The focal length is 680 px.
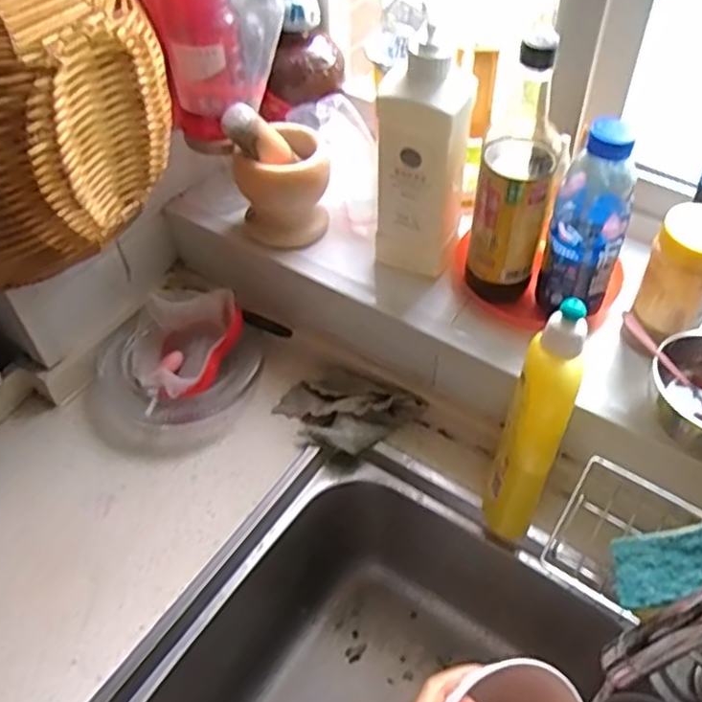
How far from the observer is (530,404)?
0.57m

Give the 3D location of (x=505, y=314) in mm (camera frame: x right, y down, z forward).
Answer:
(164, -39, 707)

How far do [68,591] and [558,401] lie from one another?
48.2cm

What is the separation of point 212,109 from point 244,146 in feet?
0.25

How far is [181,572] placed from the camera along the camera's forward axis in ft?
2.19

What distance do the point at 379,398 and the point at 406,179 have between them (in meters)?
0.24

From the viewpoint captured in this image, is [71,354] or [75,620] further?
[71,354]

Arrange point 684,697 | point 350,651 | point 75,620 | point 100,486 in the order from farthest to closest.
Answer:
point 350,651, point 100,486, point 75,620, point 684,697

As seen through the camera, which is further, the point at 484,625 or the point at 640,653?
the point at 484,625

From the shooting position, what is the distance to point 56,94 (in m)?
0.54

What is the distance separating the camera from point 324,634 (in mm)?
828

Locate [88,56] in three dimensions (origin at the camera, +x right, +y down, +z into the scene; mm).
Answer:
(-208, -238, 559)

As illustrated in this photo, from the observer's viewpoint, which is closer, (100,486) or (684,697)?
(684,697)

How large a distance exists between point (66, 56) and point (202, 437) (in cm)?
40.1

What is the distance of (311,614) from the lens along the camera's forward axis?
81.8 centimetres

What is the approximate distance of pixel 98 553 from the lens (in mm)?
697

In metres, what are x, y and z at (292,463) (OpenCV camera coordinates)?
(-0.059, 0.117, 0.737)

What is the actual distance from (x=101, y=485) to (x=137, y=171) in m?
0.32

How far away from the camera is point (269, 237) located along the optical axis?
2.507 ft

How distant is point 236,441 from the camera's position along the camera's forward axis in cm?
77.2

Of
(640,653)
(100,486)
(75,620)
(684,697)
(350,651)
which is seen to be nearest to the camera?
(640,653)

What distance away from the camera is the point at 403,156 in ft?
2.08

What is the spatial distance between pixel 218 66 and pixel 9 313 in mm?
325
